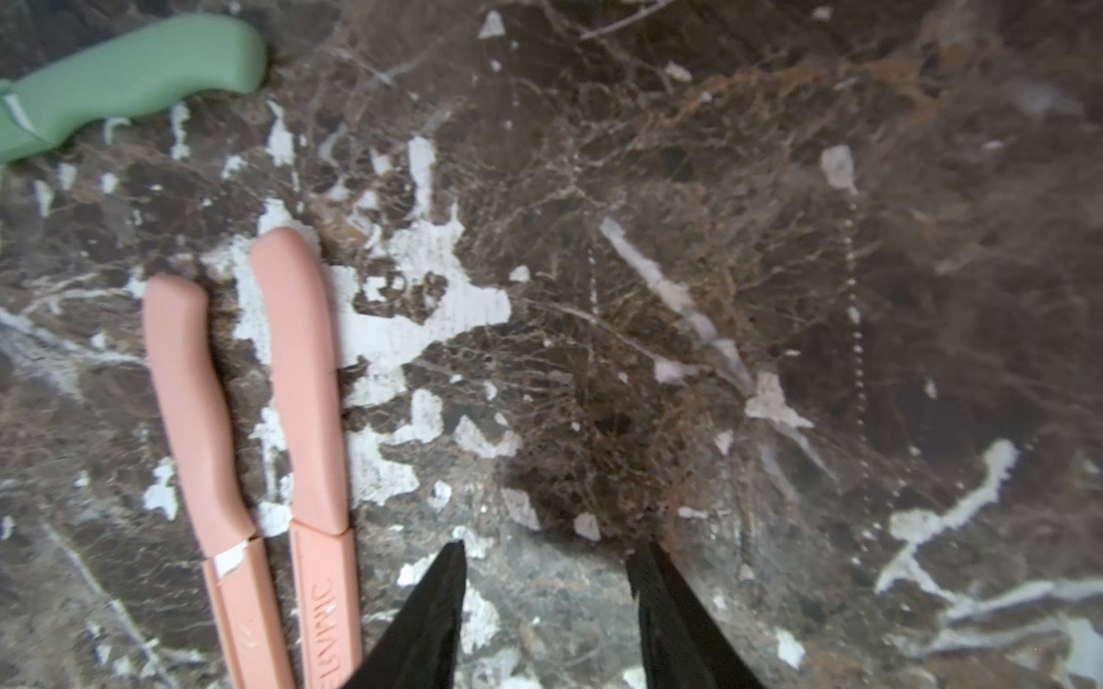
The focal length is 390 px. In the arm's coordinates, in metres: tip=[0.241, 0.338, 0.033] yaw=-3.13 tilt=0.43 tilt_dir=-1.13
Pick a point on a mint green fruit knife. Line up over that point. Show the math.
Mint green fruit knife: pixel (132, 75)
Where the gripper would land: (563, 520)
Offset right in the picture ≈ -0.129 m
Offset up in the picture ≈ 0.124 m
Picture right, in the arm's axes = (cos(yaw), sin(yaw)) = (cos(-3.13), sin(-3.13)) = (-1.000, -0.012)
Picture up, in the arm's axes = (-sin(yaw), cos(yaw)) = (0.012, -1.000)
Move = offset right · picture right + offset up · picture up = -0.129 · (-1.000, -0.012) + 0.124 · (0.012, -1.000) = (0.130, -0.122) m
Goal = tip + move = (0.241, 0.338) + (0.130, -0.122) = (0.371, 0.216) m
Length of the move = √(0.130² + (-0.122)²) = 0.178 m
Already lined up (within 0.02 m)? 0.178 ≥ 0.02, so no
